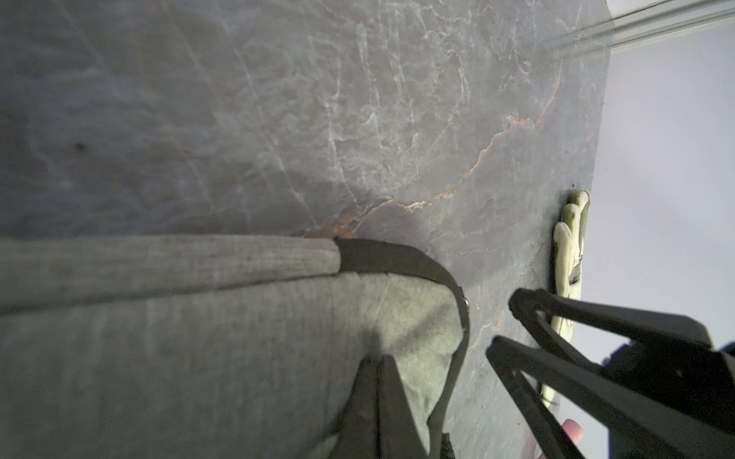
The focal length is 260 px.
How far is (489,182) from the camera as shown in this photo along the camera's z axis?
0.161m

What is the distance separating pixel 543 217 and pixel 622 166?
265mm

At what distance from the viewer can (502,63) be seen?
15.1cm

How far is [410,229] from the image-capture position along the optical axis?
4.65 inches

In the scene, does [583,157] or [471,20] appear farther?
[583,157]

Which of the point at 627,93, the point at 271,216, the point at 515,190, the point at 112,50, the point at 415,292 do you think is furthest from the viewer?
the point at 627,93

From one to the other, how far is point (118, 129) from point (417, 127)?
9.5cm

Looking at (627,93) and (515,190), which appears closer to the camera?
(515,190)

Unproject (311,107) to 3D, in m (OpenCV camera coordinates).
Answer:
(-0.017, -0.034, 0.079)

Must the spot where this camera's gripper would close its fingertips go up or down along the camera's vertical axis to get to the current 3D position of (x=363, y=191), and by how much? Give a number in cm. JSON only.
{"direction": "up", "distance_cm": 6.3}

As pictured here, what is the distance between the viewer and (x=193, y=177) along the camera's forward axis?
62 millimetres

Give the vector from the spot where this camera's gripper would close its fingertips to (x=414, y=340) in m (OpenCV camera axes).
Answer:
(0.019, -0.007, 0.009)

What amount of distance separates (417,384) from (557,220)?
10.17 inches

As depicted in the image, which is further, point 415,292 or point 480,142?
point 480,142

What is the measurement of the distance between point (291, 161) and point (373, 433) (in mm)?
72

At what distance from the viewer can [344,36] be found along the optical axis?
0.271 feet

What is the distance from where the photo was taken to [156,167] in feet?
0.188

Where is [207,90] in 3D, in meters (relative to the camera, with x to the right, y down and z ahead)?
(-0.038, -0.030, 0.061)

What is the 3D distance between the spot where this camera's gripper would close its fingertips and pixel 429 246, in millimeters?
61

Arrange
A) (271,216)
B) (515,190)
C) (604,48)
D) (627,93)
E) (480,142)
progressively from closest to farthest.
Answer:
(271,216)
(480,142)
(515,190)
(604,48)
(627,93)

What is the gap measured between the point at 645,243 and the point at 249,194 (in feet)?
1.786

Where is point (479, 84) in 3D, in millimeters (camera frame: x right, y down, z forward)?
(60, -72, 139)

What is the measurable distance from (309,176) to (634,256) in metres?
0.531

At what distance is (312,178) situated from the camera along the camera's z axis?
0.082m

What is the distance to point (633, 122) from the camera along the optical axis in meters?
0.368

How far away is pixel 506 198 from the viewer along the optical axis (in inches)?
7.16

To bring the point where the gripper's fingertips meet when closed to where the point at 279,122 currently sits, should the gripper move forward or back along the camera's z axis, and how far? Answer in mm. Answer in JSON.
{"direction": "back", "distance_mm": 22}
